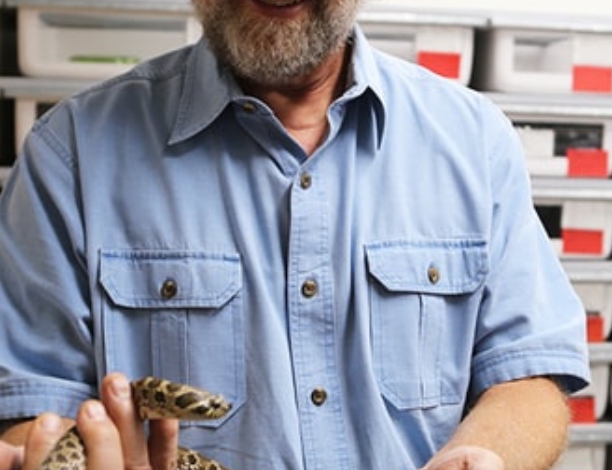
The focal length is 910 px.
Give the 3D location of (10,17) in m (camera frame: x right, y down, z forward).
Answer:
(-1.04, -0.76, 3.17)

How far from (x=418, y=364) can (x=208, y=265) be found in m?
0.32

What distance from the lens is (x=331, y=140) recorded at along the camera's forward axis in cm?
128

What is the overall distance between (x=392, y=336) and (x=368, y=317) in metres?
0.04

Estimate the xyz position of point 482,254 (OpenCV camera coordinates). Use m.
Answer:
(0.25, 0.03, 1.30)

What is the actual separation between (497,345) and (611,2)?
10.9 feet

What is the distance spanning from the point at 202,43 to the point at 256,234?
315mm

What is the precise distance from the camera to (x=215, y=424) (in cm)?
120

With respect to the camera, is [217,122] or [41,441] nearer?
[41,441]

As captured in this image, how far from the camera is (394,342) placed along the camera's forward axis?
4.09ft

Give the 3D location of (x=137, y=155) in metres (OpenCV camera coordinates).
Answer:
(-0.23, -0.11, 1.26)

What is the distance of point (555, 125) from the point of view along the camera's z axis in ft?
11.0

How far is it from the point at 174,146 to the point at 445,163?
0.39 metres

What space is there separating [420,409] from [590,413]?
2411mm

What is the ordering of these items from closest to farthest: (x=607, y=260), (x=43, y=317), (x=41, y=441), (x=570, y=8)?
(x=41, y=441) → (x=43, y=317) → (x=607, y=260) → (x=570, y=8)

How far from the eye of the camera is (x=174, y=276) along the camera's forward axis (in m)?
1.21

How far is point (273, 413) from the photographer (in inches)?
46.8

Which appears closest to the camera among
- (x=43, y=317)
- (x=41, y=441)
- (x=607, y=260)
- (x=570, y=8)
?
(x=41, y=441)

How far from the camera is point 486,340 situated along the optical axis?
1319mm

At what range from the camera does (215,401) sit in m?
1.02

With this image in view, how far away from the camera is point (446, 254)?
4.21 ft

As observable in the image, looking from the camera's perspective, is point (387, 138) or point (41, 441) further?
point (387, 138)

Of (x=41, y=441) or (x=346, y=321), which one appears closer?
(x=41, y=441)
